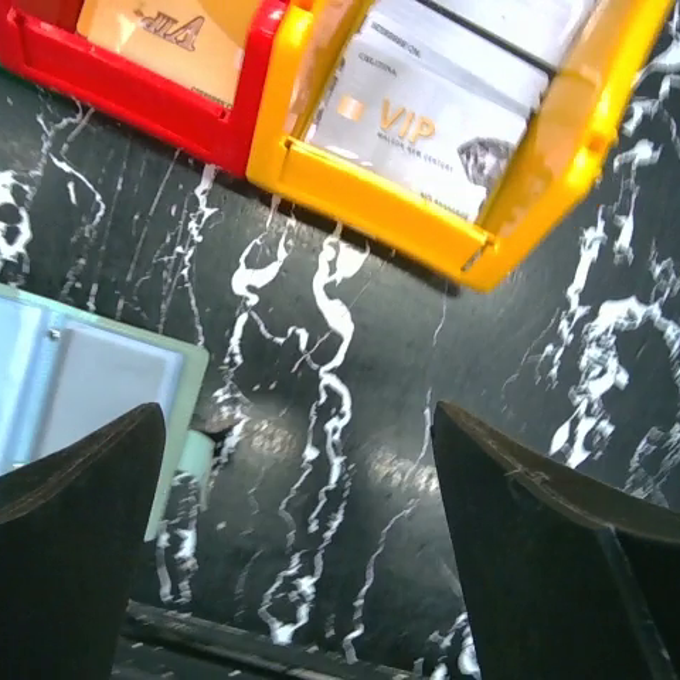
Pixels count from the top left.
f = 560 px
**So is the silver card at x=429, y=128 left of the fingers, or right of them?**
right

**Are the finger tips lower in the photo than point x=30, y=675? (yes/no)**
no

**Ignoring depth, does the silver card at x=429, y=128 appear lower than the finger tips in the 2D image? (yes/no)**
no

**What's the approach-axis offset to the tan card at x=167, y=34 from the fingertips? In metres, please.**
0.194

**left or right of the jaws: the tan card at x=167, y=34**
left

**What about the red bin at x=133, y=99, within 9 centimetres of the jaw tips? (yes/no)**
no

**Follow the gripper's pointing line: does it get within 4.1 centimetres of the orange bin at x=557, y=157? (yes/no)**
no

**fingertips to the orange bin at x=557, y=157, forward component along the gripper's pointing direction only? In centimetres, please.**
10.7

